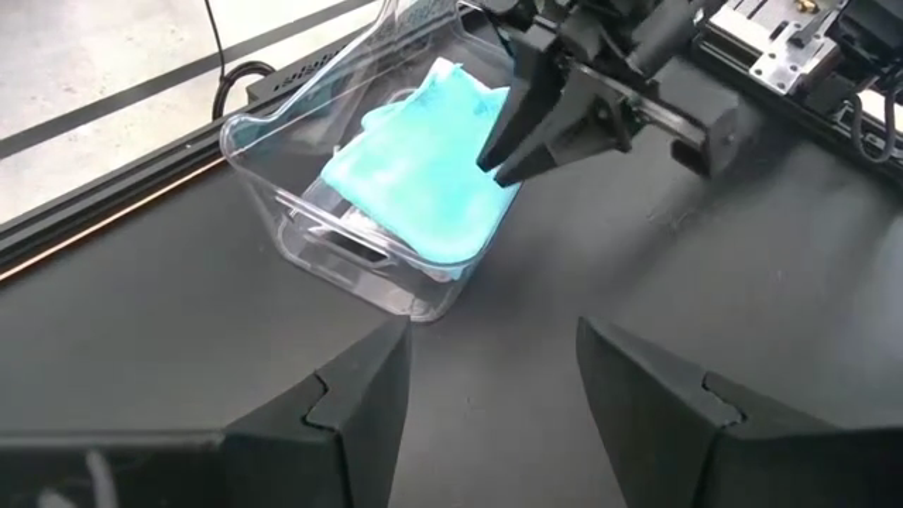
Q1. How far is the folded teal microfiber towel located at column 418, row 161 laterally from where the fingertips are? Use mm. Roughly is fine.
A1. 40 mm left

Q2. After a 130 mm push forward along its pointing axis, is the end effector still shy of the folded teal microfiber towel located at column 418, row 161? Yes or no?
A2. Yes

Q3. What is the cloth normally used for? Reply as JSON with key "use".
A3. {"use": "wiping and cleaning"}

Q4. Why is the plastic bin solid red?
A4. It's clear, not red.

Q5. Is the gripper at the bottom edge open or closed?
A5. The gripper is open.

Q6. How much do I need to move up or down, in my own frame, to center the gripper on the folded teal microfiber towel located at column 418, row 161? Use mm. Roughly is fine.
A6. 5 mm up

